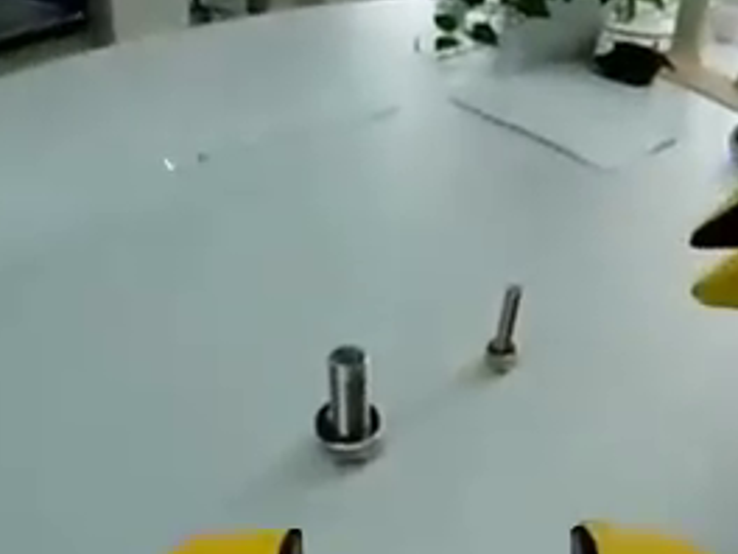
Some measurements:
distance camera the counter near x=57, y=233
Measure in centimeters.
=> Estimated at 48.8 centimeters.
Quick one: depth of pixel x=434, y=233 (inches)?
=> Close to 19.4 inches.
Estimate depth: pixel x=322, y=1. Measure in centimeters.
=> The depth is 320.4 centimeters.
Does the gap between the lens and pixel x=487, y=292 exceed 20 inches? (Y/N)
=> N
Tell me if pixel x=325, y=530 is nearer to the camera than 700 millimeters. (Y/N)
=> Y
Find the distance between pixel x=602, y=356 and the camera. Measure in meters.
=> I'd say 0.377 meters.
